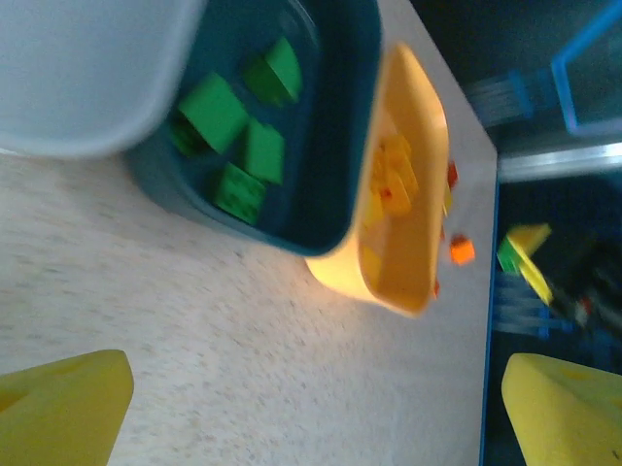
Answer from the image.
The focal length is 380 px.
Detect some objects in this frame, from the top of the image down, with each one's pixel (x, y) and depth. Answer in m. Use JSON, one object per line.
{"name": "dark teal plastic bin", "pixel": [337, 44], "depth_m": 0.330}
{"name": "green block", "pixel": [275, 78], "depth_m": 0.271}
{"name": "green block", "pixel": [212, 109], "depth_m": 0.227}
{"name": "green block", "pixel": [187, 139], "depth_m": 0.235}
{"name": "green block", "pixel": [263, 158], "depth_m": 0.279}
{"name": "green block", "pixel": [239, 194], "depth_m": 0.256}
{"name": "yellow block", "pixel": [448, 197], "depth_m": 0.521}
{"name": "yellow block", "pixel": [397, 203], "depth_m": 0.403}
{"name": "yellow block", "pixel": [374, 212], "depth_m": 0.395}
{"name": "orange cube", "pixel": [462, 249], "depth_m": 0.597}
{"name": "yellow block", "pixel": [370, 261], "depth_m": 0.409}
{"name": "yellow plastic bin", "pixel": [393, 266], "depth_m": 0.417}

